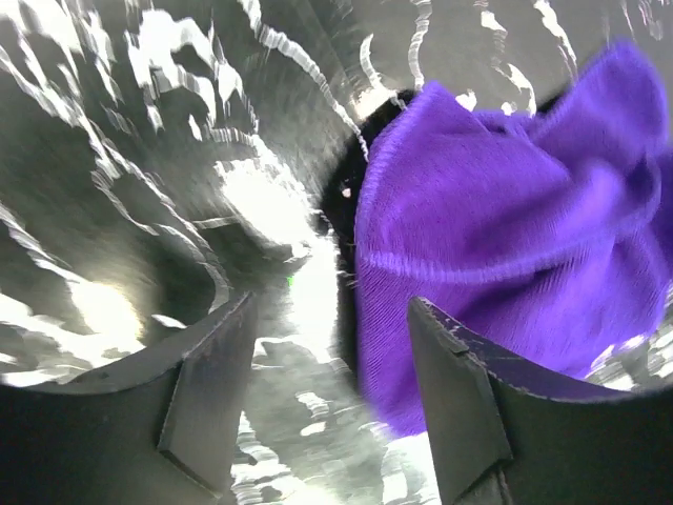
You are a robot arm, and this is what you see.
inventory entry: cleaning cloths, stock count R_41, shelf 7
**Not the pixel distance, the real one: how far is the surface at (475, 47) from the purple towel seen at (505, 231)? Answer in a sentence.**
Taking depth into account, the surface at (475, 47) and the purple towel seen at (505, 231) are 0.108 m apart.

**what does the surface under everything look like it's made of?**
polished dark marble, or something like it

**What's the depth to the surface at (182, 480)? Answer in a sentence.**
In this image, the depth of the surface at (182, 480) is roughly 0.083 m.

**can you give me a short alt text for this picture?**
a crumpled purple cloth lies on a shiny black surface with white veins, with two dark gripper fingers in front.

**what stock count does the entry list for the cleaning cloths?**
the entry lists a stock count of R_41 cleaning cloths.

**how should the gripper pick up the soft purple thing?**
pinch a raised fold and lift gently

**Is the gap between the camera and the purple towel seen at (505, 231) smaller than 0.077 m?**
No

